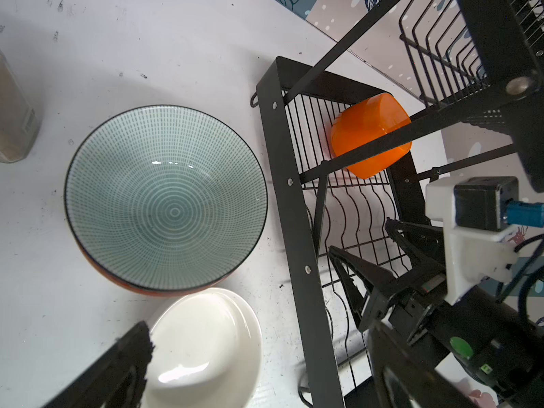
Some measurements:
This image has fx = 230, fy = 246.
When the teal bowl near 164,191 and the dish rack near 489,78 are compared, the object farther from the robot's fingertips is the dish rack.
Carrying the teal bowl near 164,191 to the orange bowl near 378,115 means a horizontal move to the right in the frame.
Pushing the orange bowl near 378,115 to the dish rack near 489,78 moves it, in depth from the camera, closer
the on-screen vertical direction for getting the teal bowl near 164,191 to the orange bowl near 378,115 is up
